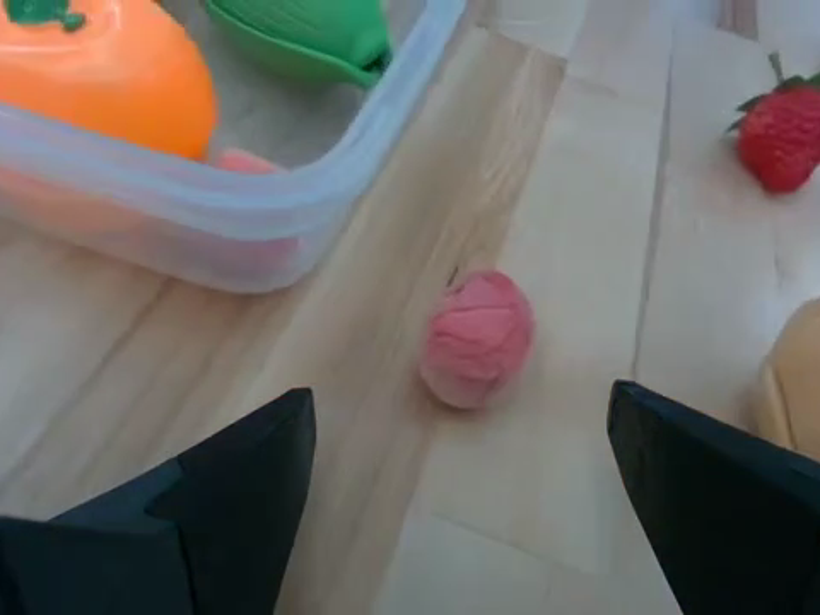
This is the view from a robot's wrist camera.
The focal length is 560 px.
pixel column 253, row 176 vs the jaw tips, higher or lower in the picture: higher
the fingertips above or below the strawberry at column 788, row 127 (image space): below
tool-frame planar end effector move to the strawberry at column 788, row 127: 12 cm right and 5 cm up
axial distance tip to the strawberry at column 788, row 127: 11 cm
